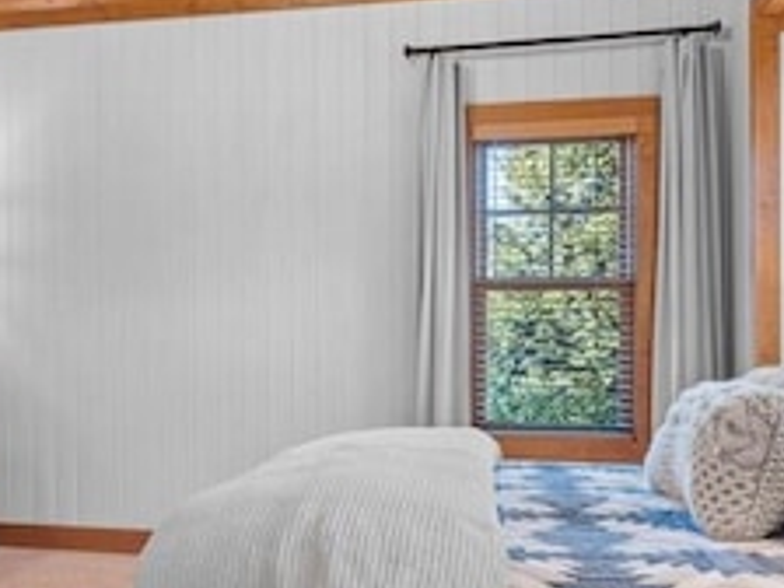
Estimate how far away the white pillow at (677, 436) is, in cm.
257.8
